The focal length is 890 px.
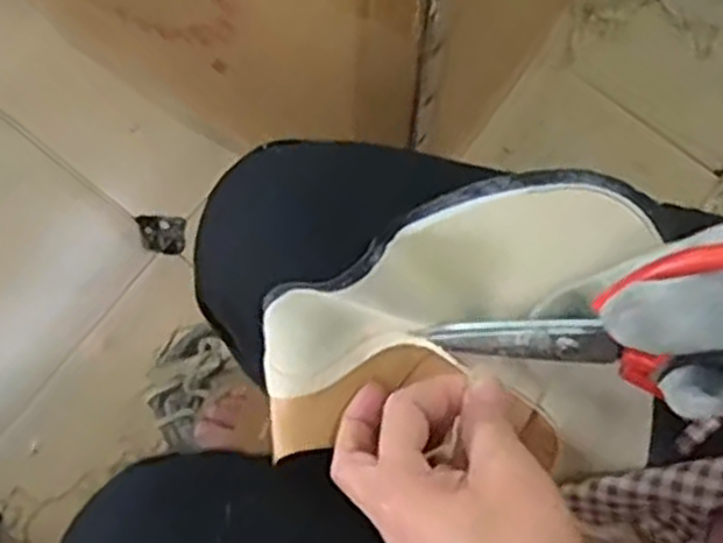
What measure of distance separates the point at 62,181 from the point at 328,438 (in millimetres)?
801

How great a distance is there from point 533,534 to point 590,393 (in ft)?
0.383

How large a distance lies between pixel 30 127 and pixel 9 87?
54mm

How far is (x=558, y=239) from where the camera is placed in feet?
1.257

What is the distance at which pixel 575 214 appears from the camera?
1.238 ft

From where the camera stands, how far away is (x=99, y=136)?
3.619 ft

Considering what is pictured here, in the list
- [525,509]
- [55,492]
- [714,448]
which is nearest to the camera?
[525,509]

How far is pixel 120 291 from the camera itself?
1.070m

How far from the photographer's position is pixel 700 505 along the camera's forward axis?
1.251 ft

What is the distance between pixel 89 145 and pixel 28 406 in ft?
1.055

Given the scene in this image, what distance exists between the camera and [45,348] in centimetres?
106.3

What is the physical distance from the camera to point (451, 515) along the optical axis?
0.322 metres

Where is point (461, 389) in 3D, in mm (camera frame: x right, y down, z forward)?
(42, 49, 372)

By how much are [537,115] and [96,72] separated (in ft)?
1.806

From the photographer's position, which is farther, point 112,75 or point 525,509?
point 112,75

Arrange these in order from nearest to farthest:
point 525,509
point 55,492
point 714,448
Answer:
point 525,509 < point 714,448 < point 55,492

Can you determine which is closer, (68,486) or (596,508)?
(596,508)

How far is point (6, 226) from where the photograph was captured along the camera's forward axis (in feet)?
3.594

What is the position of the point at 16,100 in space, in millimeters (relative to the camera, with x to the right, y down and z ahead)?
(-419, -208, 1091)

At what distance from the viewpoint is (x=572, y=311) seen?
0.367 metres

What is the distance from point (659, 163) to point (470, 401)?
2.741 ft

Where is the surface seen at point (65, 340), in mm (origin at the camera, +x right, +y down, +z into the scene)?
(-351, 82, 1063)

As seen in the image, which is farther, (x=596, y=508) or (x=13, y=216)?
(x=13, y=216)
